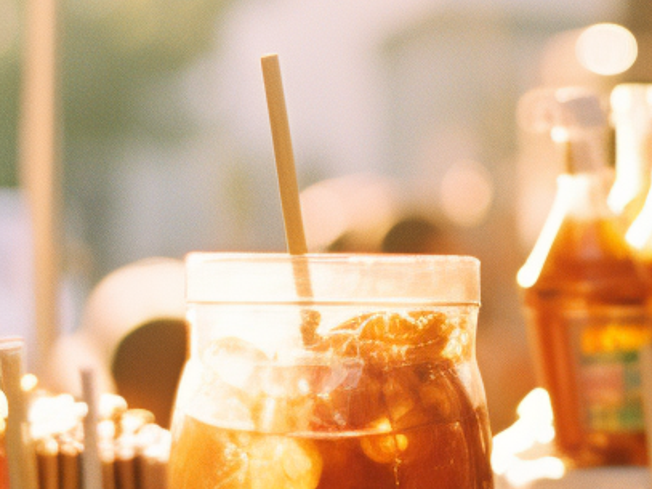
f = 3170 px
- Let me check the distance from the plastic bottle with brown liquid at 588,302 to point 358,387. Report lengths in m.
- 0.25m.
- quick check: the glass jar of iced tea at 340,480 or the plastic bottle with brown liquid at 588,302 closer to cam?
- The glass jar of iced tea.
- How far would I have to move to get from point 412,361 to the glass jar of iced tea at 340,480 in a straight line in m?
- 0.06m.
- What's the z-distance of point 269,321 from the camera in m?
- 1.20m.
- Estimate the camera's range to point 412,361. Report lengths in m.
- 1.21m.
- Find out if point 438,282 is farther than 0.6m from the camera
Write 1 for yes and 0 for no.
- 1
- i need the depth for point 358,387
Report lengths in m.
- 1.19m.
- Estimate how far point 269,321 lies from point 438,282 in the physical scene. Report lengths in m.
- 0.07m.
